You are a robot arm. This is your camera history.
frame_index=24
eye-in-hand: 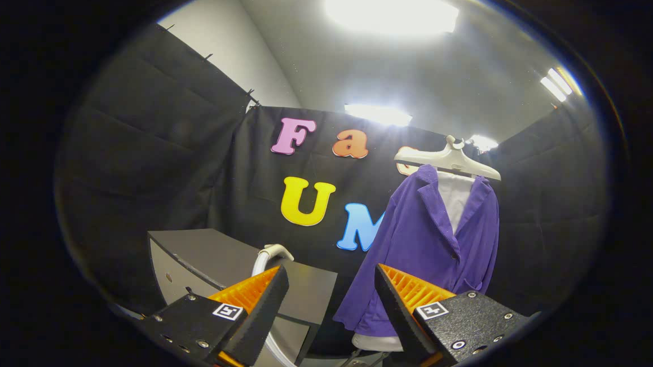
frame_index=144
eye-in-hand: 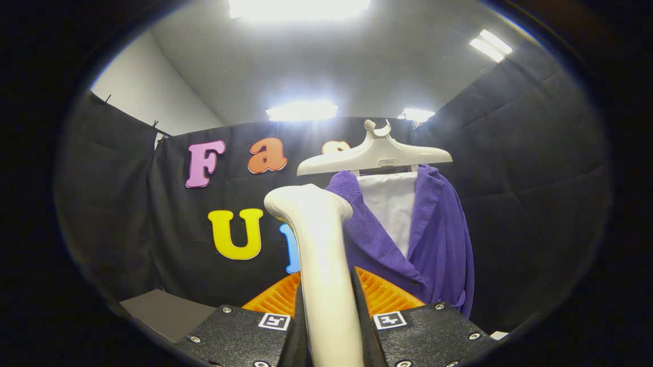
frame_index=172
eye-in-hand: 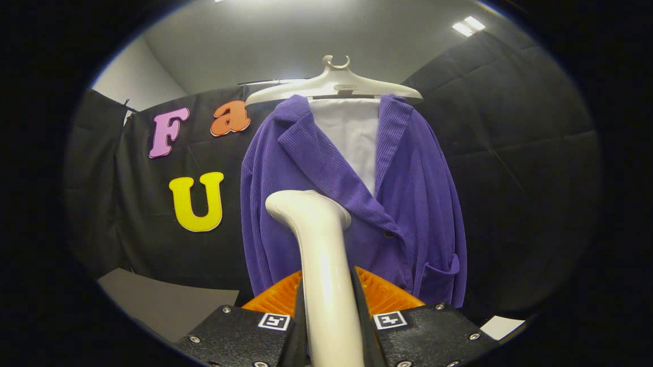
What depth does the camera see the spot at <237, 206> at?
The photo places the spot at <237, 206> at a depth of 31.3 in.
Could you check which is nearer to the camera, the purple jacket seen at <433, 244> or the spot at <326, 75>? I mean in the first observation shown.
Of the purple jacket seen at <433, 244> and the spot at <326, 75>, the camera is closer to the purple jacket seen at <433, 244>.
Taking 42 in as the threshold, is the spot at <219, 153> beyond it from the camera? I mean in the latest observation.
no
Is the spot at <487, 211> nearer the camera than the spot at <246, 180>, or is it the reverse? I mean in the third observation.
Between the spot at <246, 180> and the spot at <487, 211>, the nearer to the camera turns out to be the spot at <246, 180>.
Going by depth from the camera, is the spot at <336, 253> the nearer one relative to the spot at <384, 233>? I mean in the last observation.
yes
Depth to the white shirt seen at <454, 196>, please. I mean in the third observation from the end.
The white shirt seen at <454, 196> sits 17.0 in from the camera.
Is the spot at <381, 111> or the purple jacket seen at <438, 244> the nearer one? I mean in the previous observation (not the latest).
Of the spot at <381, 111> and the purple jacket seen at <438, 244>, the camera is closer to the purple jacket seen at <438, 244>.
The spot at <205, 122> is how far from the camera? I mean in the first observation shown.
Measured from the camera, the spot at <205, 122> is 35.2 in away.
